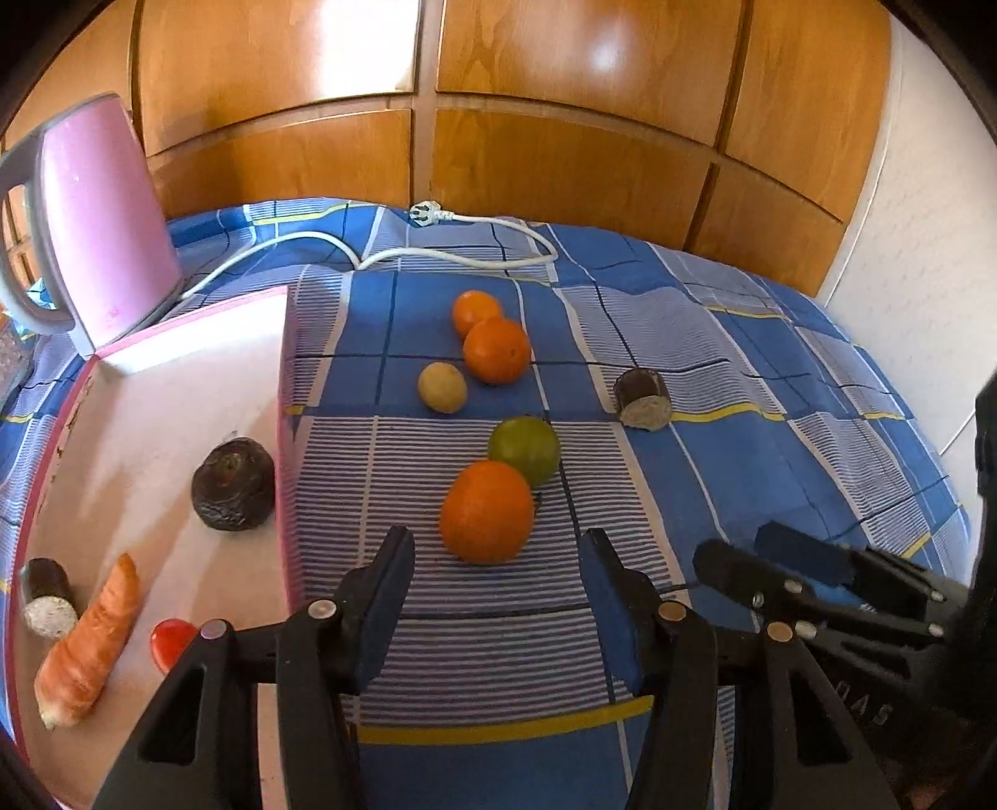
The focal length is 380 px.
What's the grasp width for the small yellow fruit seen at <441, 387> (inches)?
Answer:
The small yellow fruit seen at <441, 387>: about 1.2 in.
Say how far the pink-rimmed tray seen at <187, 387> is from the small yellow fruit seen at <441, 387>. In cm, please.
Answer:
17.3 cm or so.
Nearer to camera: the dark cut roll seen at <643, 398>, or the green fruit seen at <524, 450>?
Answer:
The green fruit is nearer.
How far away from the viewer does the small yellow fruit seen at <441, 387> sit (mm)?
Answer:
Close to 195 mm.
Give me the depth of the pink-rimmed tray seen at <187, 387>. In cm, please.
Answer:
18.9 cm.
